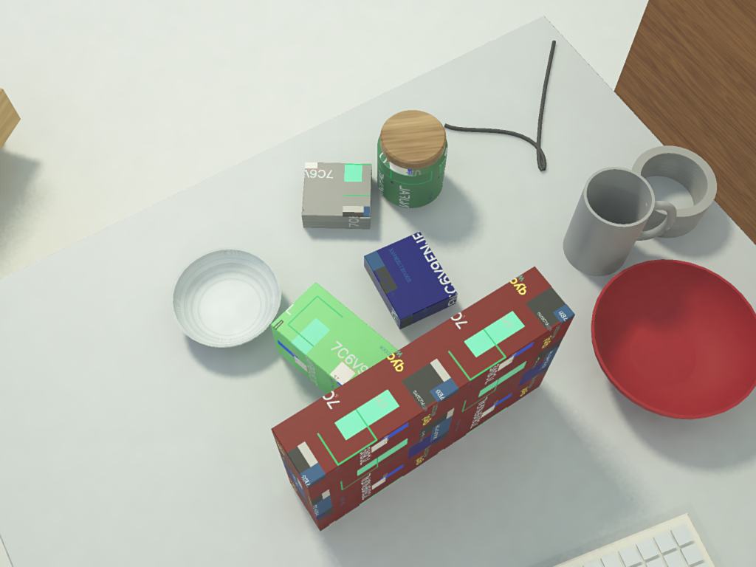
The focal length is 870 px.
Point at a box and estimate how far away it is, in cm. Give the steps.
Pixel: (337, 196)
Edges: (302, 194), (370, 196)
Size in the image = sqrt((370 - 302)^2 + (196 - 194)^2) = 68 px
Physical size ≈ 7.8 cm
Depth = focal length * physical size / size in the image = 870 * 7.8 / 68 = 99.8 cm
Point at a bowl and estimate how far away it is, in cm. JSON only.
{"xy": [675, 339], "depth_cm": 94.7}
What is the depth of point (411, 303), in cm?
94.0
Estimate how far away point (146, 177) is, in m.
2.02
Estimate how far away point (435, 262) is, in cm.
96.2
